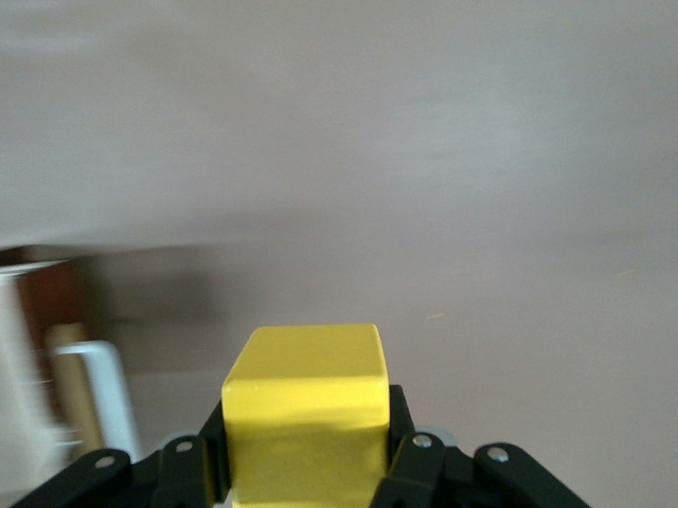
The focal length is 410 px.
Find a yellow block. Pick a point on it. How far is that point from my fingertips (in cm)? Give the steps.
Where the fingertips would meet: at (314, 404), depth ≈ 16.4 cm
Yellow block: at (304, 392), depth ≈ 12.8 cm
Ahead = object depth - fingertip depth = 12.8 - 16.4 = -3.6 cm
Right of the fingertips ≈ -0.1 cm
Down from the fingertips ≈ -1.7 cm
Total distance = sqrt(ahead^2 + right^2 + down^2) = sqrt((-3.6)^2 + (-0.1)^2 + (-1.7)^2) = 4.0 cm
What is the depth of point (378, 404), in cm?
12.9
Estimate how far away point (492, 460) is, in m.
0.104
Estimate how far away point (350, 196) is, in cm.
50.7
